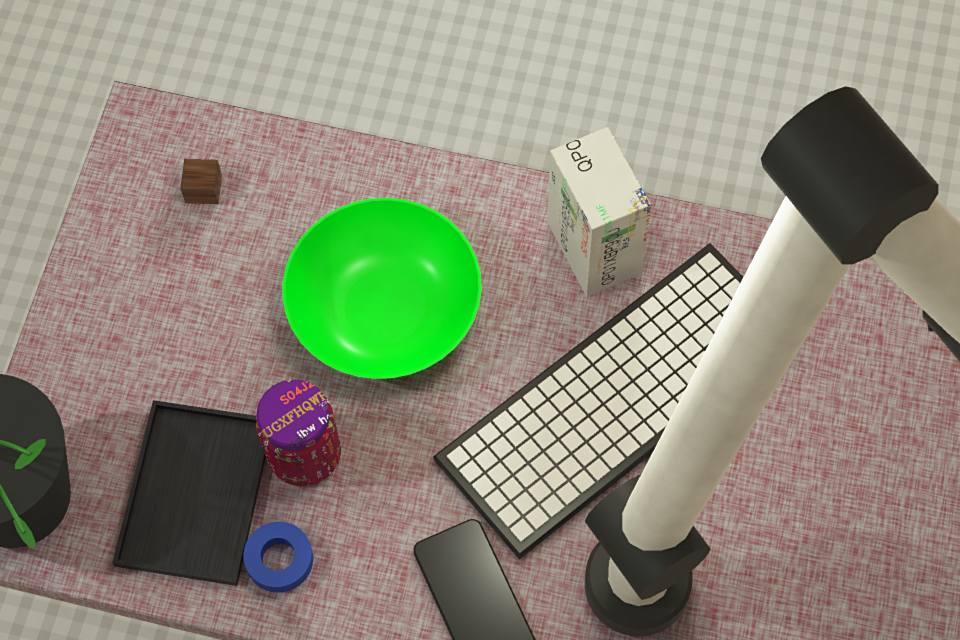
the tray at 192,494 camera distance: 1.87 metres
lens-to-jar at 298,432 distance: 1.78 metres
viewer distance to point 781,392: 1.91 metres
the tray at 192,494 ↔ point 541,447 distance: 0.34 metres
d(the jar at 298,432, the box at 597,211): 0.35 metres
